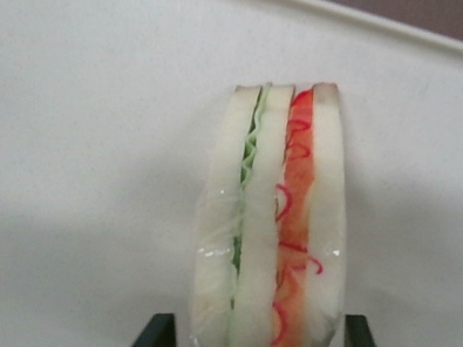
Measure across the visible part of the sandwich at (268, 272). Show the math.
Physical size ≈ 4.8 cm
Edges: (193, 272), (345, 272)
Size in pixels = 345 − 193 = 152 px
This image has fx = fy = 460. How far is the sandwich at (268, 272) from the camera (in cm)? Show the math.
Depth = focal length × physical size ÷ size in pixels = 460 × 4.8 ÷ 152 = 14.5 cm
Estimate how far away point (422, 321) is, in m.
0.224
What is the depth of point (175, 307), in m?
0.223
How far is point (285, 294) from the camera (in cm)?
13.8
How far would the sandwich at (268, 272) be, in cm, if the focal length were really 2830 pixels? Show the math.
Depth = focal length × physical size ÷ size in pixels = 2830 × 4.8 ÷ 152 = 89.4 cm
